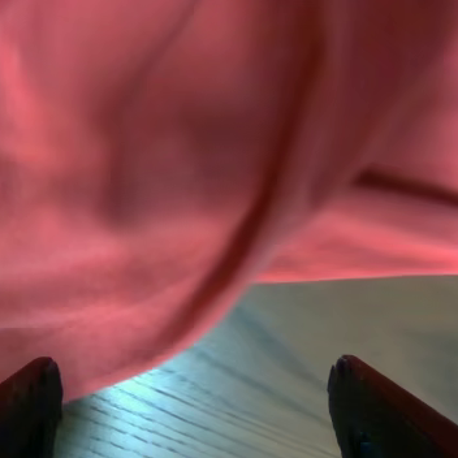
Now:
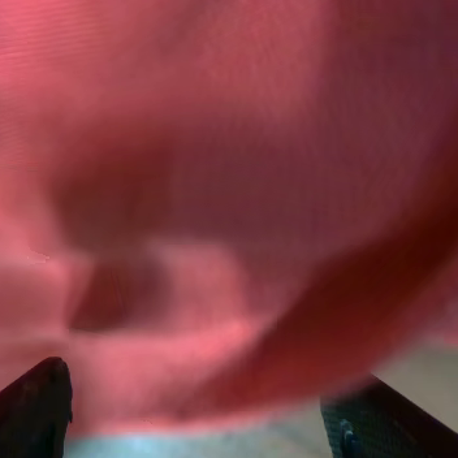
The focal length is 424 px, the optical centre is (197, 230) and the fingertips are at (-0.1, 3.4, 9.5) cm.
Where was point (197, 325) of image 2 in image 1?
[148, 296]
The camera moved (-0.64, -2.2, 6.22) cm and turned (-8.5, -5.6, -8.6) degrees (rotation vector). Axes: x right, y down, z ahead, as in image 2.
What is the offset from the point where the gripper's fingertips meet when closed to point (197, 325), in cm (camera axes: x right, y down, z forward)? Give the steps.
Same point in image 1: (148, 296)
Lens distortion: small
Without the rotation = (148, 296) rotated by (8.5, 5.6, 8.6) degrees = (185, 228)
Disparity in y = 228 − 325 = -97 px
Pixels from centre = 228 − 230 = -2 px
Depth = (focal length × move down − pixels from centre × move ahead) / disparity = (424 × (-2.2) − (-2) × 6.22) / (-97) = (-932.8 − (-12.44)) / (-97) = -920.36 / (-97) = 9.5 cm
Right of the camera = (x − centre x) × depth / focal length = (197 − 197) × 9.5 / 424 = 0.0 cm
Down from the camera = (y − centre y) × depth / focal length = (325 − 230) × 9.5 / 424 = 2.1 cm
From the fingertips = (right, down, depth) − fingertips = (0.0, 2.1, 9.5) − (-0.1, 3.4, 9.5) = (0.1, -1.3, 0.0) cm
Between the fingers? maybe
